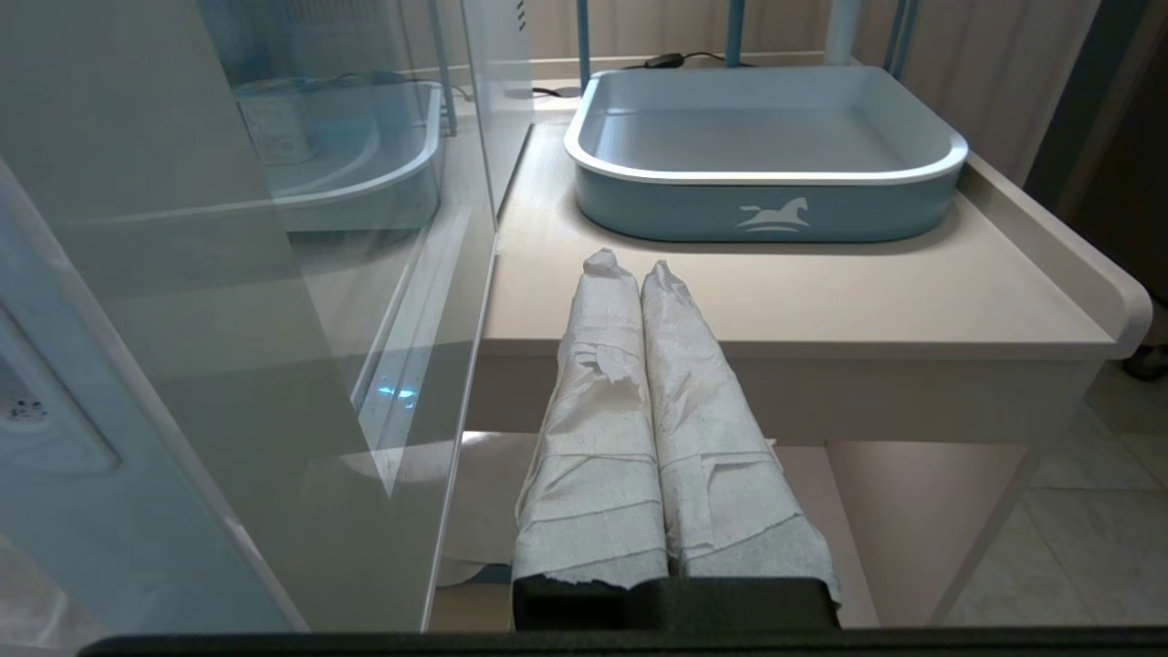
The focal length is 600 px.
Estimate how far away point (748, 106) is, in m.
0.749
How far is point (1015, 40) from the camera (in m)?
0.888
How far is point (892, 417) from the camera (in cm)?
44.1
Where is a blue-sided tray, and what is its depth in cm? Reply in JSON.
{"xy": [766, 206], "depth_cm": 47.6}
